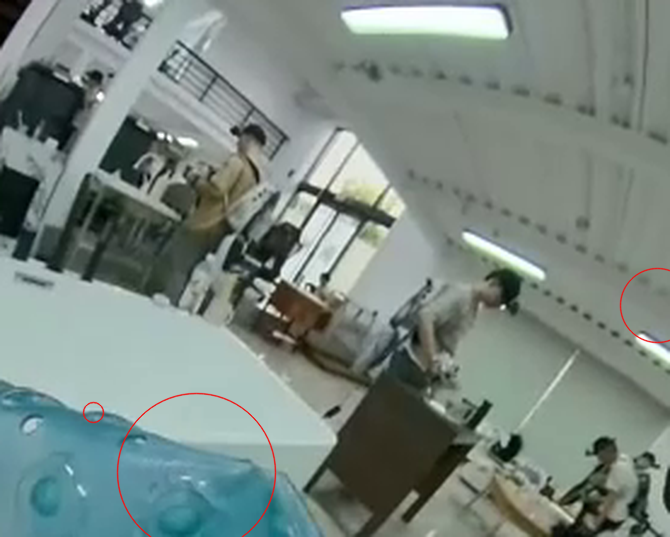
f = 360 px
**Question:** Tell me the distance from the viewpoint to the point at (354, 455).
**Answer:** About 1.55m.

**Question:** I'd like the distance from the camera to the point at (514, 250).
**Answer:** About 4.16m.

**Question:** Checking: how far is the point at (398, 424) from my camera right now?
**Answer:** About 1.52m.

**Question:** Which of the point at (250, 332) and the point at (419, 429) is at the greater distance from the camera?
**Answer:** The point at (250, 332).

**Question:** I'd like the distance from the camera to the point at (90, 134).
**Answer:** About 2.49m.

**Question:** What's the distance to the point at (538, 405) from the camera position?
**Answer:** About 4.58m.

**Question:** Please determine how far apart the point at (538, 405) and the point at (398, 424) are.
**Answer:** About 4.19m.

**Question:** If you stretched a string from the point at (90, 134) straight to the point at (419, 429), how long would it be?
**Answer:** About 2.94m.

